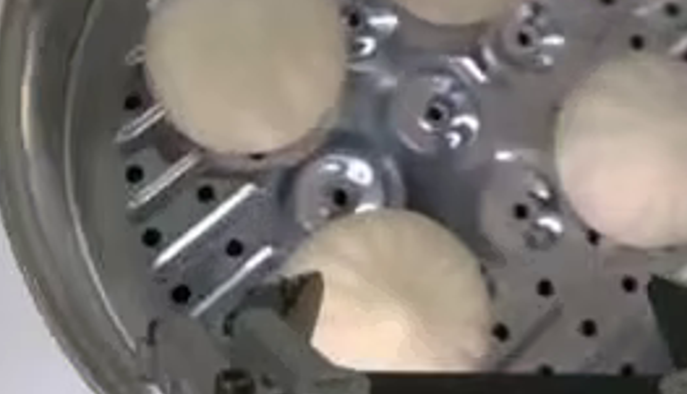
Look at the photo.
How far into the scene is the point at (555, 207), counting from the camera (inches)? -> roughly 13.5 in
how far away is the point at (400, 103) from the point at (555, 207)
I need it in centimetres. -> roughly 7.5 cm
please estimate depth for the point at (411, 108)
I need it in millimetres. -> roughly 346 mm
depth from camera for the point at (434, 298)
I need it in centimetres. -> roughly 30.9 cm
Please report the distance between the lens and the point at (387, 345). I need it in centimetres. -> roughly 30.4 cm
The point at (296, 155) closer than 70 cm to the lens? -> yes
